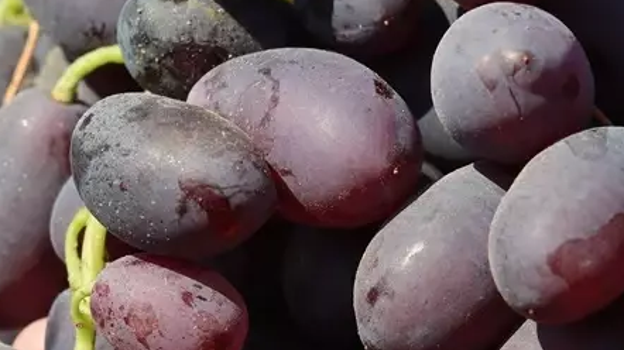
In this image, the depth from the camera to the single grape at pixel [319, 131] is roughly 205 millimeters.
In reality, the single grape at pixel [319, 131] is 19 millimeters wide.
